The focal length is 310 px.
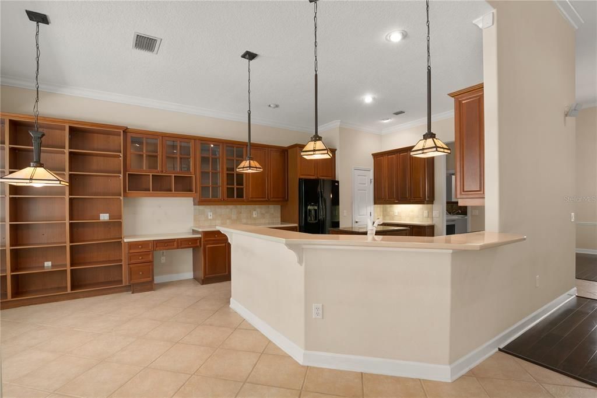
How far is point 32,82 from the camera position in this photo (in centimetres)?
423

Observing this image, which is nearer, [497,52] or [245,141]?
[497,52]

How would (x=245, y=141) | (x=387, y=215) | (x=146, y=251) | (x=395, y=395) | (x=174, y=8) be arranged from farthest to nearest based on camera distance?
(x=387, y=215)
(x=245, y=141)
(x=146, y=251)
(x=174, y=8)
(x=395, y=395)

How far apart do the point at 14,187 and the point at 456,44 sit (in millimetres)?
5702

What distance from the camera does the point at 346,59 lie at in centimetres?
373

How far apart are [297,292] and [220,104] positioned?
152 inches

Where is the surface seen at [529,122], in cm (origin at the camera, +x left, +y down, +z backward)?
(-241, -80, -322)

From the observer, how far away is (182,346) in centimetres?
289

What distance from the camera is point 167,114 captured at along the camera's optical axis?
525cm

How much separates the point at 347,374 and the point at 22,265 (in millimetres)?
4488

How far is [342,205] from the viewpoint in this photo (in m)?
6.47

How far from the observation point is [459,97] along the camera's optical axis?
326 centimetres

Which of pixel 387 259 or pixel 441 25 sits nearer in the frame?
pixel 387 259

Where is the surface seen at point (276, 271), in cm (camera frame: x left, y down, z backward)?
(21, 69, -291)

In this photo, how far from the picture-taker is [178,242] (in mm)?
4824

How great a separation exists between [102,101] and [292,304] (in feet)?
14.2

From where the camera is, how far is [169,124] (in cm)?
527

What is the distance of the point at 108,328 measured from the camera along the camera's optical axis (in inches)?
130

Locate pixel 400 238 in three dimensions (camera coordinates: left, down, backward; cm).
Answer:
(-82, 32, -247)

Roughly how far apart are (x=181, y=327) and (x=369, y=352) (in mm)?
2045

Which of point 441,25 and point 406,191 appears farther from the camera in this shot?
point 406,191

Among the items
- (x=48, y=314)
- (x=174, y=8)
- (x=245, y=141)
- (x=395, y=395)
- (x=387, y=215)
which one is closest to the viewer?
(x=395, y=395)

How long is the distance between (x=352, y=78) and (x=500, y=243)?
9.56ft
